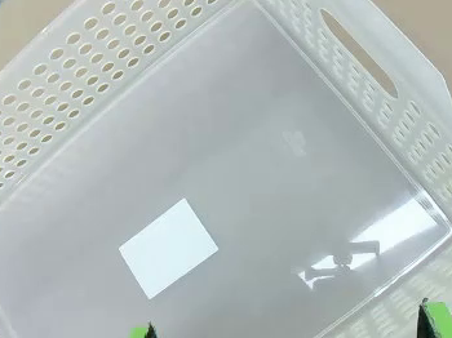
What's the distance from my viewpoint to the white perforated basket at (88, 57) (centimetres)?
It's roughly 23.2 cm from the lens.
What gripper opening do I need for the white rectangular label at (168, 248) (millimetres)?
About 34 mm.
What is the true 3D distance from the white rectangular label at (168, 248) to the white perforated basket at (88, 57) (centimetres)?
11.3 cm or so.
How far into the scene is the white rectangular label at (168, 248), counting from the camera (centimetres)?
Looks like 25.3 cm.
